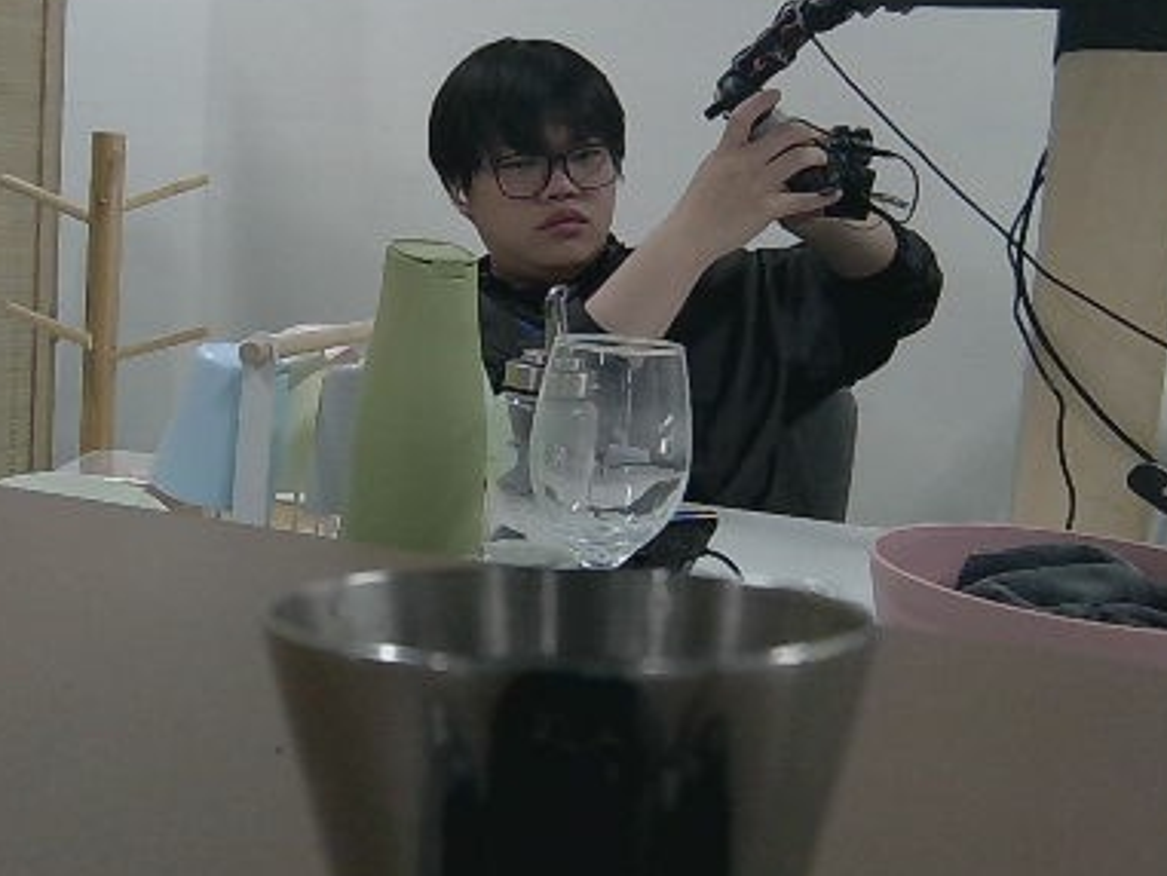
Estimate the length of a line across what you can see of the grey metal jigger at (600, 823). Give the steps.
Actual size ≈ 5.8 cm
Edge pixels: (323, 823), (816, 823)
Size in the image = 816 − 323 = 493 px
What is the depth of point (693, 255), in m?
1.258
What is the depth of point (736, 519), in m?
1.203
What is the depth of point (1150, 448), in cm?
105.5
